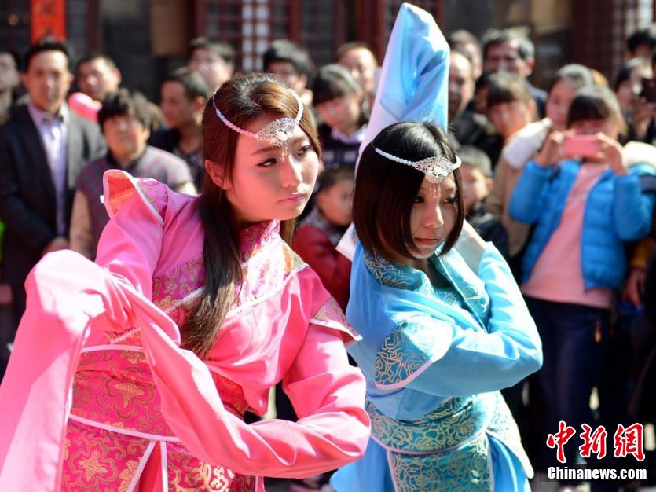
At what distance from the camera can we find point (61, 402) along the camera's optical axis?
2.83 m

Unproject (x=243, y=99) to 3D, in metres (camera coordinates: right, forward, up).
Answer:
(-0.16, 3.42, 0.29)

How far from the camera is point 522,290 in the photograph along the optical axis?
7092 mm

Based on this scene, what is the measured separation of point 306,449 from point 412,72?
5.86ft

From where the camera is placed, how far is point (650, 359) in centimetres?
591

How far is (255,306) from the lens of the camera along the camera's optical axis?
3349mm

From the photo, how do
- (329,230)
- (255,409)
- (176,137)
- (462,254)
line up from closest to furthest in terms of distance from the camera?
(255,409) → (462,254) → (329,230) → (176,137)

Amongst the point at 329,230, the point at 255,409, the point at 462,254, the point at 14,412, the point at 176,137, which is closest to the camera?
the point at 14,412

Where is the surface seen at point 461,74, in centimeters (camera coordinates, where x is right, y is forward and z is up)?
(66, 868, 85)

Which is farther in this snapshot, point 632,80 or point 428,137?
point 632,80

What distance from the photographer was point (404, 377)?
12.5 feet

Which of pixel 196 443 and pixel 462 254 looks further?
pixel 462 254

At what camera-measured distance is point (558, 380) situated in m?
6.80

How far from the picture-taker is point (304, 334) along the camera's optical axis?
11.1 feet

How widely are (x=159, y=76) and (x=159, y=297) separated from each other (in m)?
10.6

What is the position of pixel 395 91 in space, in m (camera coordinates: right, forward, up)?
(0.17, 4.50, 0.40)

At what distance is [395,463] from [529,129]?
3.70m

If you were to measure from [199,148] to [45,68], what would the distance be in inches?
32.2

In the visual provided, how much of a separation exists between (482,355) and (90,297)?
1.15m

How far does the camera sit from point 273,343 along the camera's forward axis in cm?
332

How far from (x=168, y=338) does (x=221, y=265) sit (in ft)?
1.38

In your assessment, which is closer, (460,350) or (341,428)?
(341,428)

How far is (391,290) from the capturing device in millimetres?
3957
